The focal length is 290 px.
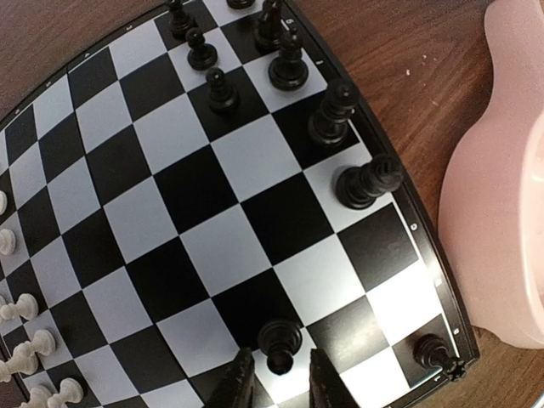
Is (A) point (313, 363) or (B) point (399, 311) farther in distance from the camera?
(B) point (399, 311)

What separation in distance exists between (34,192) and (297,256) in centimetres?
15.5

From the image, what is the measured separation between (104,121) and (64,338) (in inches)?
4.86

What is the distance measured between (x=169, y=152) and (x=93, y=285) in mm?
78

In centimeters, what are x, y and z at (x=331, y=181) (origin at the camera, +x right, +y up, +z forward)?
(2.3, 1.4, 12.7)

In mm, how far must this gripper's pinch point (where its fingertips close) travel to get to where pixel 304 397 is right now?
47

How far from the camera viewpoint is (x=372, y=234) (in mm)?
126

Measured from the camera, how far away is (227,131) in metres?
0.128

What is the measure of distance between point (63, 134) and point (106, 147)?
3.6 cm

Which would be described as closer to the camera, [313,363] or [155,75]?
[313,363]

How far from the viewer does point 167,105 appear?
129mm

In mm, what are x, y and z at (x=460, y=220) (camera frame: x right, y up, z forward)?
(93, -4, 128)

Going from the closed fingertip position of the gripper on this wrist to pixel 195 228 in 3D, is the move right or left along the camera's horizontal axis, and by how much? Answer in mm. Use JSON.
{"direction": "left", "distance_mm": 39}

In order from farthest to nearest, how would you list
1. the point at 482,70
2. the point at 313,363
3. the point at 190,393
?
the point at 482,70, the point at 190,393, the point at 313,363

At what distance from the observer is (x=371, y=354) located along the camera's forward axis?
0.122 m

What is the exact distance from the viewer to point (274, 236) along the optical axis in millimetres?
125

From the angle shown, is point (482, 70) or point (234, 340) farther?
point (482, 70)

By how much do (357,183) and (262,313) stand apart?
0.070 m

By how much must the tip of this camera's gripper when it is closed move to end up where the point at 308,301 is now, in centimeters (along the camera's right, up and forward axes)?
(1.1, 1.3, 3.0)

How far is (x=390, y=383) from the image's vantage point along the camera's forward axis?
0.397 ft

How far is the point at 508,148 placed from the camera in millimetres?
107

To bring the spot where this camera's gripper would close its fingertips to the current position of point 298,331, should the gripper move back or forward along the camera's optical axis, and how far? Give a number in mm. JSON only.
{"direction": "forward", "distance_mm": 24}

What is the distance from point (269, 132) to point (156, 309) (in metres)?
0.099

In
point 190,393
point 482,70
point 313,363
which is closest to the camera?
point 313,363

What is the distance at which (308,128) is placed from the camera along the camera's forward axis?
0.123 m

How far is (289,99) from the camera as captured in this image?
0.427 ft

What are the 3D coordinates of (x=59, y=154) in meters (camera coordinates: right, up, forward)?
(-0.125, 0.033, 0.127)
